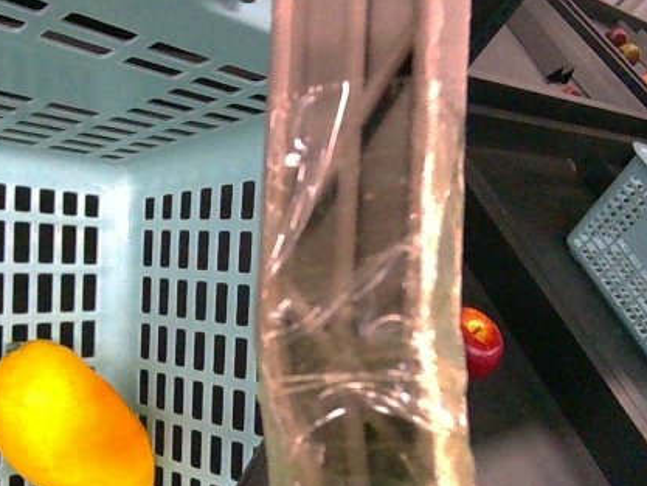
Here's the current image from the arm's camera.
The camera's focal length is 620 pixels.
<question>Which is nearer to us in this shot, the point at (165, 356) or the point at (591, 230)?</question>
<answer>The point at (165, 356).</answer>
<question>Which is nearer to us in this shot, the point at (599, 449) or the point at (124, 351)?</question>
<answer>The point at (124, 351).</answer>
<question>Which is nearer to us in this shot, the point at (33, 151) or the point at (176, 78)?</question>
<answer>The point at (176, 78).</answer>
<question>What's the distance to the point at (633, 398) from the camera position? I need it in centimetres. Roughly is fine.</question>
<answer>80 cm.</answer>
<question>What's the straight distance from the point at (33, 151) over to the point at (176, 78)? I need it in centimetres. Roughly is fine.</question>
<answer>13 cm.</answer>
